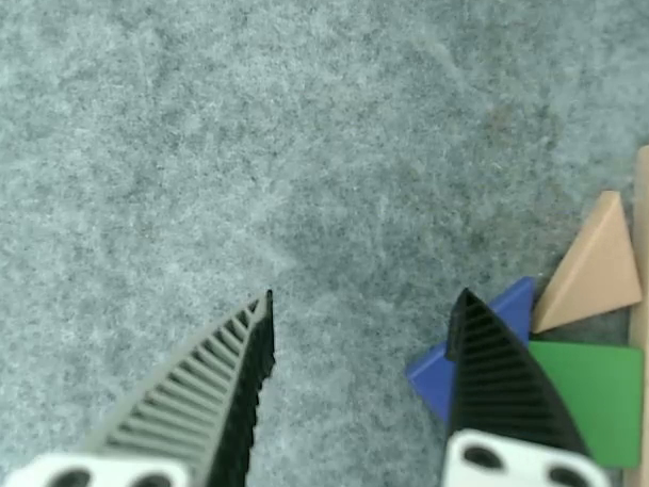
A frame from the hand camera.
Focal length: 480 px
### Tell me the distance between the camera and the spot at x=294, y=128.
15.4 centimeters

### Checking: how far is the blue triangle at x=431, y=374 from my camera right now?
14.3 centimeters

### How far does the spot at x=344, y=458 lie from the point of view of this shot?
15.2 centimeters

